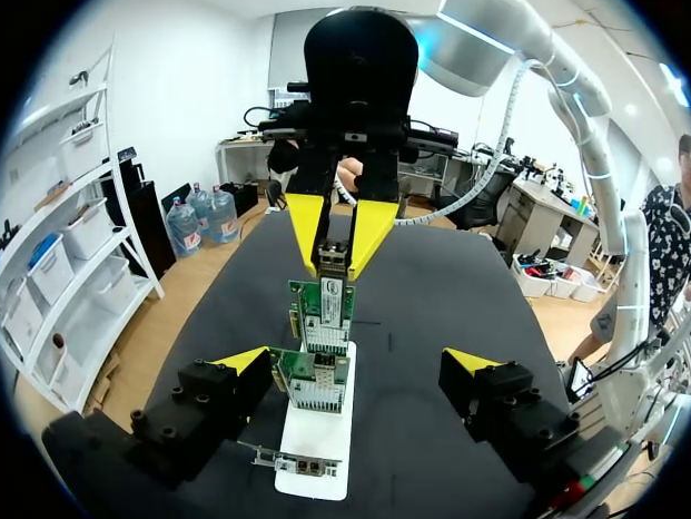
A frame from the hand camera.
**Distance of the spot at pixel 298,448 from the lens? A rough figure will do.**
Approximately 20 cm

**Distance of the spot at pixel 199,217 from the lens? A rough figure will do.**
Approximately 174 cm

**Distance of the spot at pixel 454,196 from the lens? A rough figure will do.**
Approximately 163 cm

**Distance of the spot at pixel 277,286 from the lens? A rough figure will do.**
Approximately 43 cm

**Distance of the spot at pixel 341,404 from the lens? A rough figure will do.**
Approximately 21 cm

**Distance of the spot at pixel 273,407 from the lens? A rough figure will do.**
Approximately 25 cm

